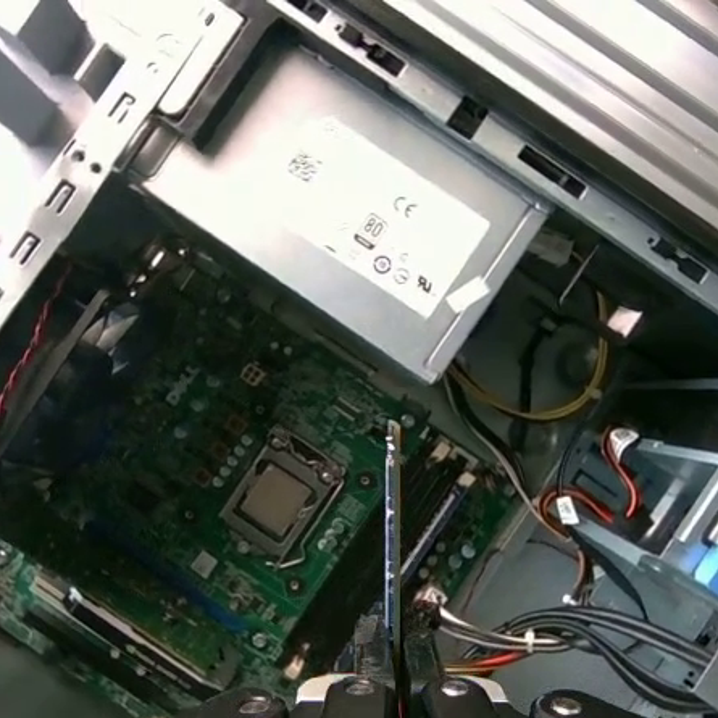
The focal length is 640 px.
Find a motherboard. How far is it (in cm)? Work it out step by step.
Pixel: (204, 560)
Endpoints: (87, 685), (370, 379)
Apparent span = sqrt((370 - 87)^2 + (685 - 379)^2) = 417 px
Physical span: about 24.7 cm
Depth = focal length * physical span / apparent span = 640 * 24.7 / 417 = 37.9 cm
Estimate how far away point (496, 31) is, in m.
0.391
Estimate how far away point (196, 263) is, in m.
0.382
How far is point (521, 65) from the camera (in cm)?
39.1
